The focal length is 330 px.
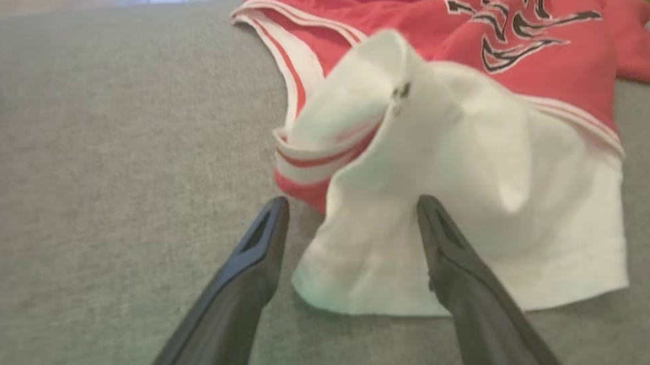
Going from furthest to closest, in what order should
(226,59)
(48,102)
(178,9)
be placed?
(178,9) > (226,59) > (48,102)

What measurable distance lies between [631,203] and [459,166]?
99 millimetres

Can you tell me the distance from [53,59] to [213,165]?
134 mm

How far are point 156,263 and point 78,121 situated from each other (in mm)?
86

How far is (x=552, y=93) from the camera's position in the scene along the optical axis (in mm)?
137

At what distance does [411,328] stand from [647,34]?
0.303m

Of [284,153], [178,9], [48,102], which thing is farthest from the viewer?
[178,9]

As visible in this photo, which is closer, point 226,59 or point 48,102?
point 48,102

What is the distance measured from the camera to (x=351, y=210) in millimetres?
91

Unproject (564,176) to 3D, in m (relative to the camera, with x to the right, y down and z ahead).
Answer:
(0.084, -0.002, 0.108)

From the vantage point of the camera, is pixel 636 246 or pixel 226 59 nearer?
pixel 636 246

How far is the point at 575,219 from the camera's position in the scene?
4.19 inches

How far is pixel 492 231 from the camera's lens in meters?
0.099

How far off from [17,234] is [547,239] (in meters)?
0.174

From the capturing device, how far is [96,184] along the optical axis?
12.3 centimetres

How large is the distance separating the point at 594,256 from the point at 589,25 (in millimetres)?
191

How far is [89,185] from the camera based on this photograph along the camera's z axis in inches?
4.84

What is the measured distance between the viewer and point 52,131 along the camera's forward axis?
0.466ft

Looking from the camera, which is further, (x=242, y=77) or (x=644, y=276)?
(x=242, y=77)

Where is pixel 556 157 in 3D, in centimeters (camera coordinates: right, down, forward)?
(8.1, -0.9, 10.8)

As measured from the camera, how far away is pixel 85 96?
16.0 centimetres

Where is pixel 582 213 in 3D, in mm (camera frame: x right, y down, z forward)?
(90, 11, 107)

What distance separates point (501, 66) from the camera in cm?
17.8
